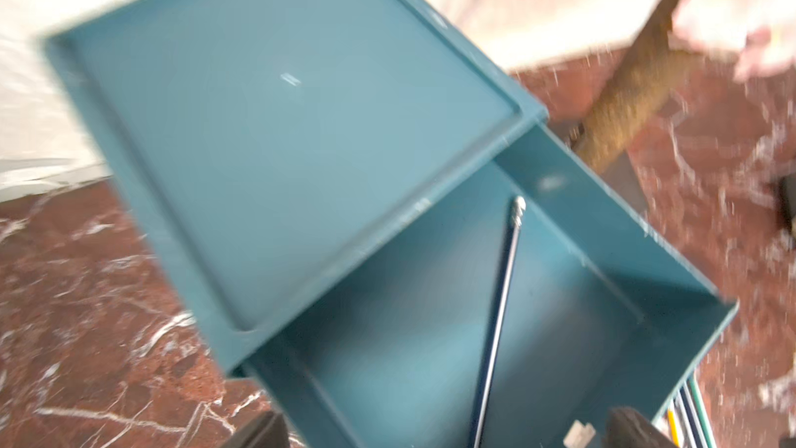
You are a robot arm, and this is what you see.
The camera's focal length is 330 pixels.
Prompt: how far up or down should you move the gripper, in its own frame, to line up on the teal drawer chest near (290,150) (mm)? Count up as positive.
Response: 50

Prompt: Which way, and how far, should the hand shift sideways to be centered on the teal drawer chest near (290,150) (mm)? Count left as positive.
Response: 76

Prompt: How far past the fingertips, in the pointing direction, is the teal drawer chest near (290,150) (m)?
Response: 0.103

